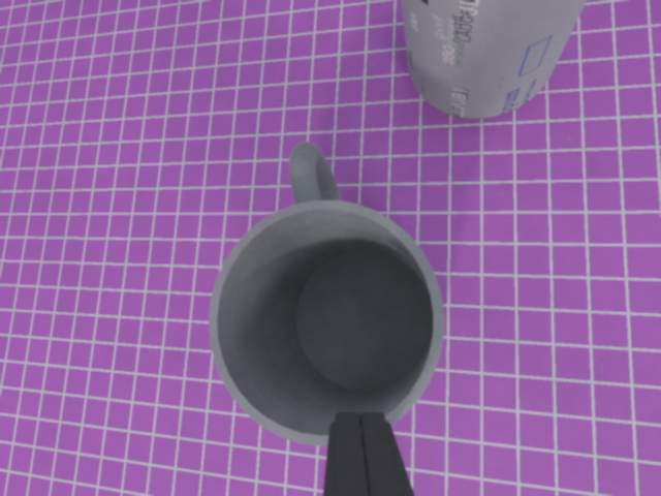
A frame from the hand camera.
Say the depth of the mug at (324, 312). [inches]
8.7 inches
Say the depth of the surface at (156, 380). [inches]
9.5 inches
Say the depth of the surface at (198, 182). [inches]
10.1 inches
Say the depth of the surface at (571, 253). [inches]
8.0 inches
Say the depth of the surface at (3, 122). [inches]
11.8 inches
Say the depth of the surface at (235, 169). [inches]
9.9 inches
